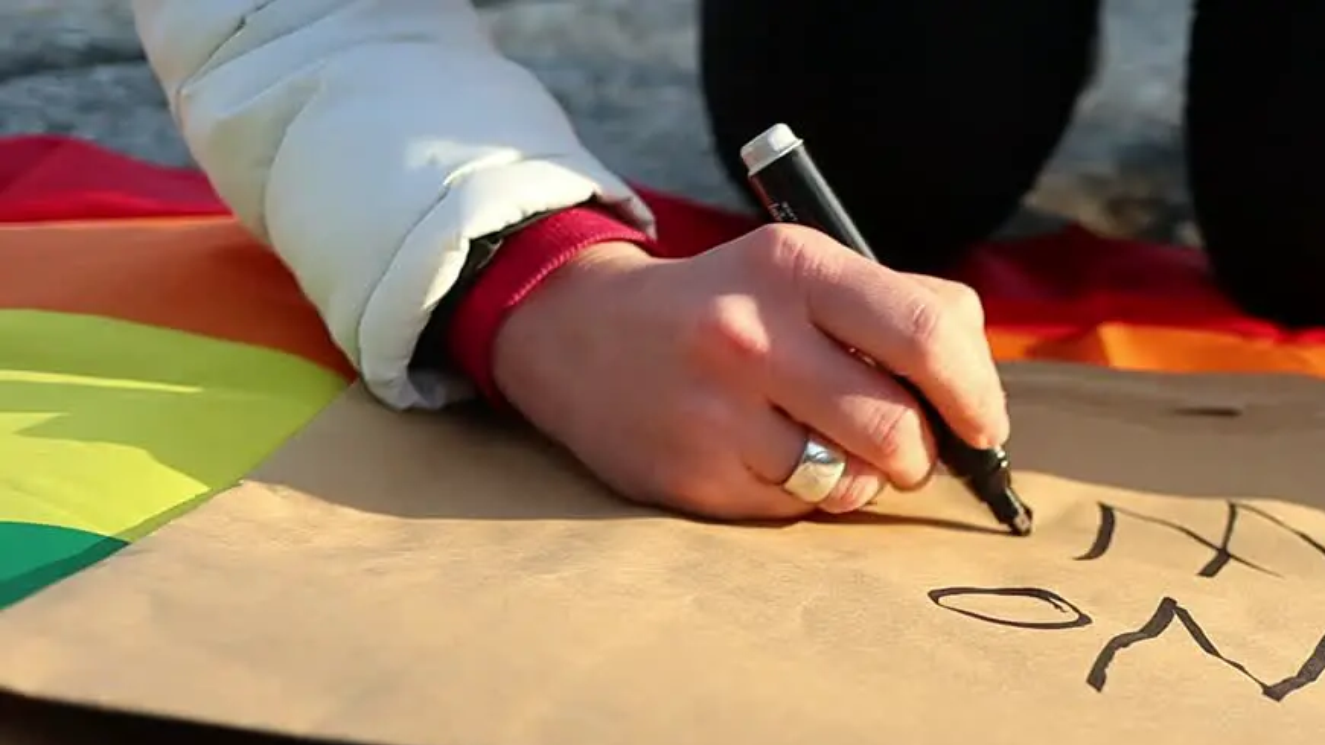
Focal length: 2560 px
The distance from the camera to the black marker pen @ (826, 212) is 25.3 inches.
